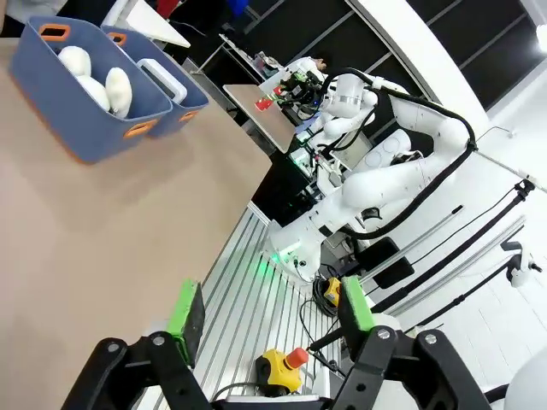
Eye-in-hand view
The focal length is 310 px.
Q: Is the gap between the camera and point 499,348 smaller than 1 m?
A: No
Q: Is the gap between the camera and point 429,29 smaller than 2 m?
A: No
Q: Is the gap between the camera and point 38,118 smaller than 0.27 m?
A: No
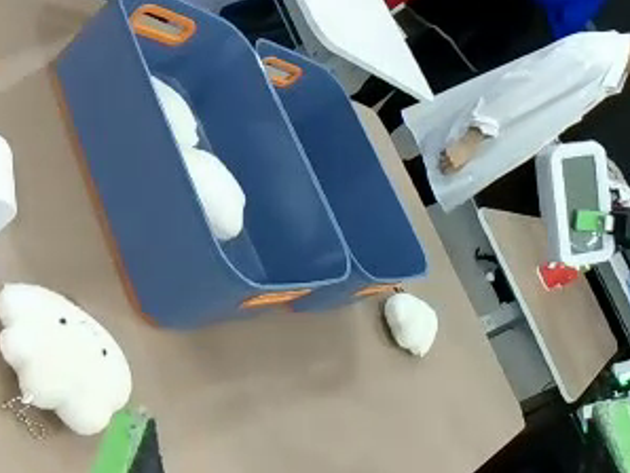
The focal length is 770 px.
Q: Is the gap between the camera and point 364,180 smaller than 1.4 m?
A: Yes
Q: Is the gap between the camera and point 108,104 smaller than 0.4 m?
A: No
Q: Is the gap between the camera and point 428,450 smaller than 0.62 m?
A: No
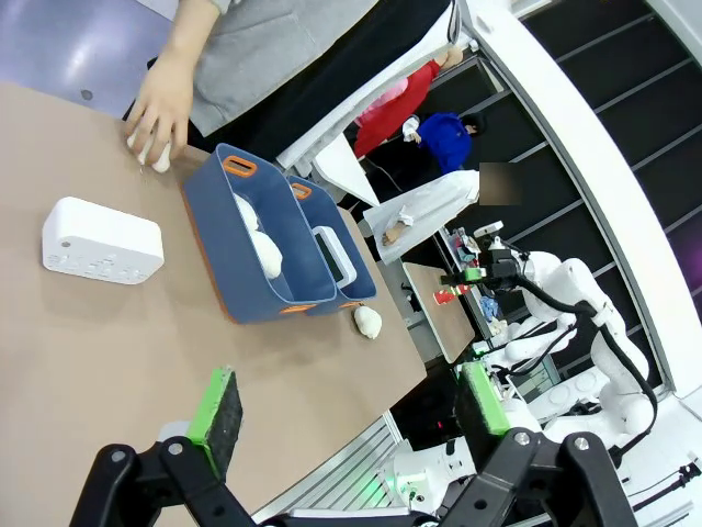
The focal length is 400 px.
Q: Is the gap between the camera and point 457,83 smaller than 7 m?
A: Yes
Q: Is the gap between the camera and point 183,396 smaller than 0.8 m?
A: Yes
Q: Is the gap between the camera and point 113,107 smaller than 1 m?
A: No
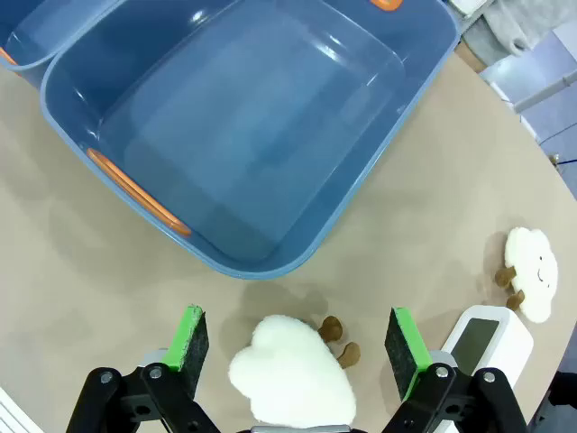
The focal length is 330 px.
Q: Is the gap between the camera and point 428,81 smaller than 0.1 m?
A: No
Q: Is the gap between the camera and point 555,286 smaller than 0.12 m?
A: No
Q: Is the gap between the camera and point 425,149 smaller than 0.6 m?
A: Yes
